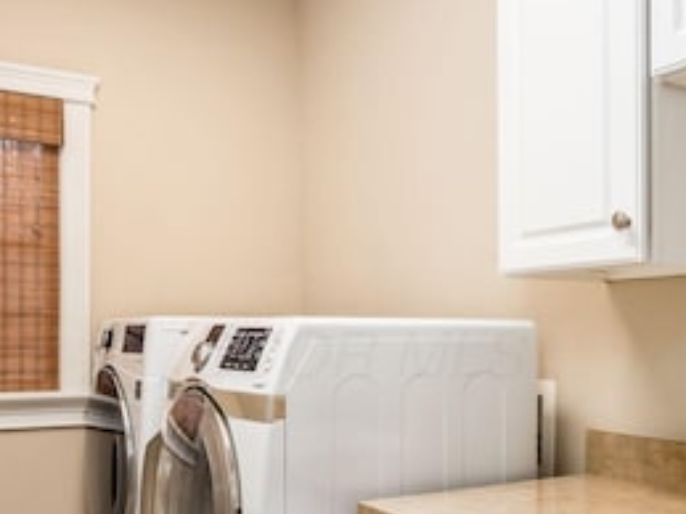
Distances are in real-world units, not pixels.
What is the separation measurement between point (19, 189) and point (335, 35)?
1232 mm

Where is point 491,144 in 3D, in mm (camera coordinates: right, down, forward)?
(407, -298, 2279)

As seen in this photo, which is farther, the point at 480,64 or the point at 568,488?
the point at 480,64

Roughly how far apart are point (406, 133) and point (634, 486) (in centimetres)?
135

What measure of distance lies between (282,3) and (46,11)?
91 cm

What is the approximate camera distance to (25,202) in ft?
8.91

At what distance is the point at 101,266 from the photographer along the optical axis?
2.82m

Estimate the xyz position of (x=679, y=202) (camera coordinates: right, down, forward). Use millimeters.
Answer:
(606, -92, 1481)

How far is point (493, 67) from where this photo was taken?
228 cm

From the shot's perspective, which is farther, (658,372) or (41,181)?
(41,181)

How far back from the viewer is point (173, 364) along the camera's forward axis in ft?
6.57

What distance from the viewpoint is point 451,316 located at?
2379 millimetres

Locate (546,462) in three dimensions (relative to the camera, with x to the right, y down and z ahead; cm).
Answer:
(51, 51, 197)

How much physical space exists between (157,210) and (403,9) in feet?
3.55

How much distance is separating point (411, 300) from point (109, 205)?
3.63ft

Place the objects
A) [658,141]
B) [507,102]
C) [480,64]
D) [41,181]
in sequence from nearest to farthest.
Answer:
1. [658,141]
2. [507,102]
3. [480,64]
4. [41,181]

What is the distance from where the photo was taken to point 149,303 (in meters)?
2.89

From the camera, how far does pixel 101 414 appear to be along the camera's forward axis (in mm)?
2477

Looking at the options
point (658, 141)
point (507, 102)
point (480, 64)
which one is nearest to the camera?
point (658, 141)

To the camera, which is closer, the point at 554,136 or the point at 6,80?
the point at 554,136

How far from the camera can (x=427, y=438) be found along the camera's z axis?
169 centimetres

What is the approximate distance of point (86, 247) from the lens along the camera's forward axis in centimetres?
278

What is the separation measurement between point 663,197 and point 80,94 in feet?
6.71
